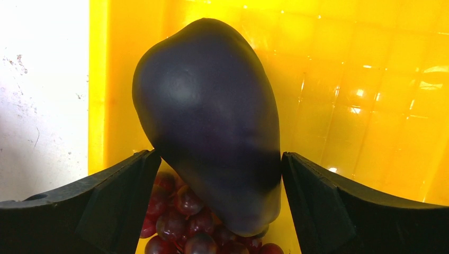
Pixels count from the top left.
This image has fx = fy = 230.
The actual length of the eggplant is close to 0.122 m.
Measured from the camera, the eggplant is 0.100 m away.
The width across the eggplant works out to 0.066 m.
